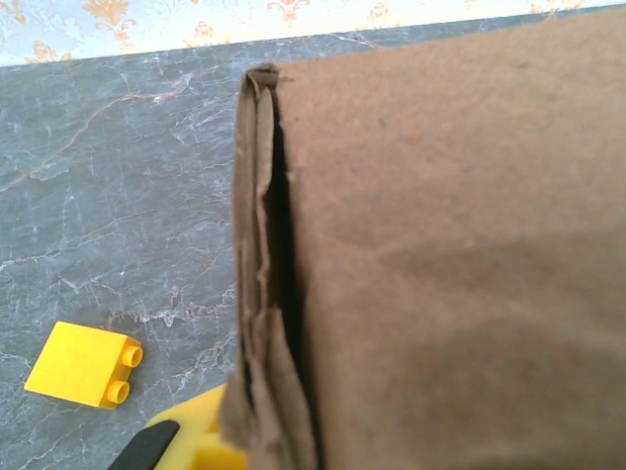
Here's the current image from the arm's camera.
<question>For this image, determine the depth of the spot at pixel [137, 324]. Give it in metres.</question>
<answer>0.196</answer>
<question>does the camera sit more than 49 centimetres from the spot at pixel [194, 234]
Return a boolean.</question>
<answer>false</answer>
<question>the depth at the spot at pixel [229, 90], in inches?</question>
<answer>10.8</answer>
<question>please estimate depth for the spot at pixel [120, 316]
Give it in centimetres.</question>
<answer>19.9</answer>
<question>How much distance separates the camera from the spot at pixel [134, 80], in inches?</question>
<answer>11.4</answer>
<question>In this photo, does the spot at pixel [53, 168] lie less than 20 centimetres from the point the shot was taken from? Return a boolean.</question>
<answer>false</answer>
